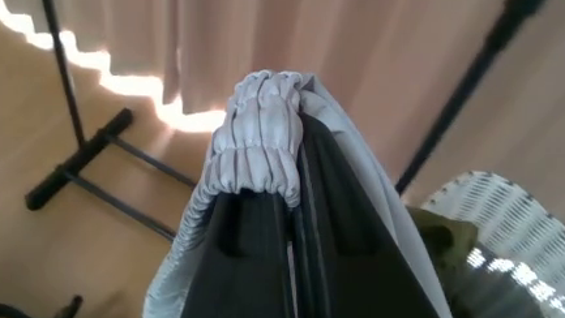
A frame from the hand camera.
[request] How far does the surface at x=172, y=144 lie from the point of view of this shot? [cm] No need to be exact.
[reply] 112 cm
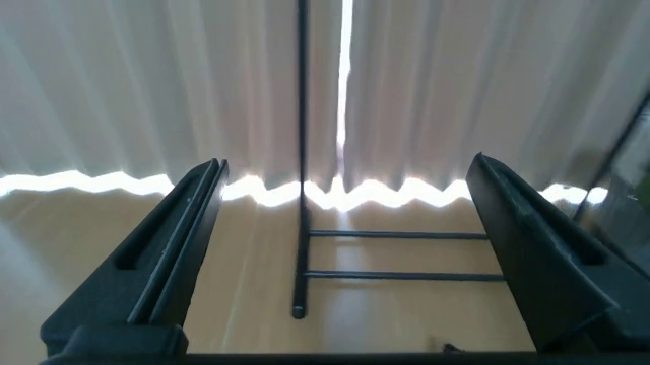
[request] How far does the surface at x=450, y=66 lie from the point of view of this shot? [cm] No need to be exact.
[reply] 93 cm
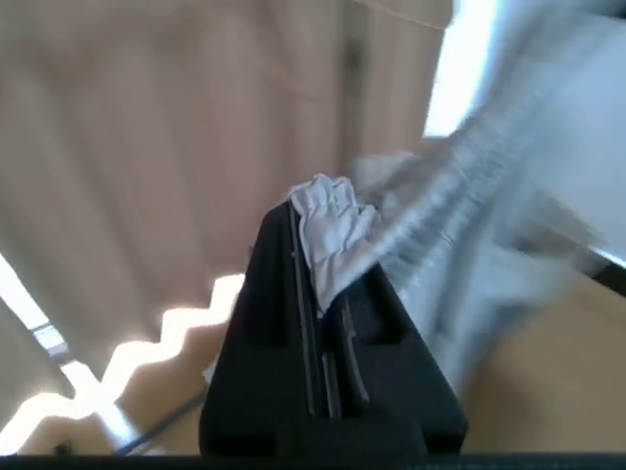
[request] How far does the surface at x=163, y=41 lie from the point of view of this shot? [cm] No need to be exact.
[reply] 72 cm
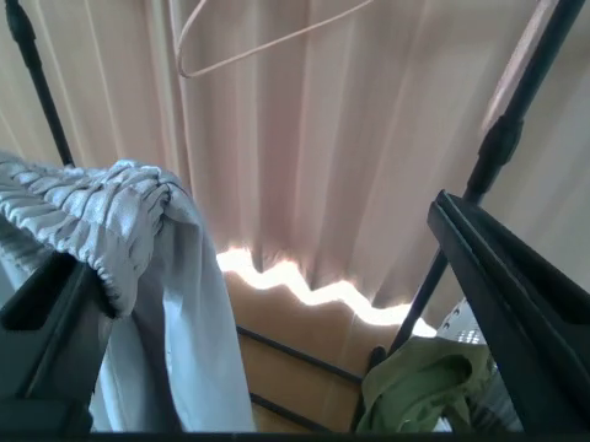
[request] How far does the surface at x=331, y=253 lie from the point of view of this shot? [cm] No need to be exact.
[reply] 114 cm
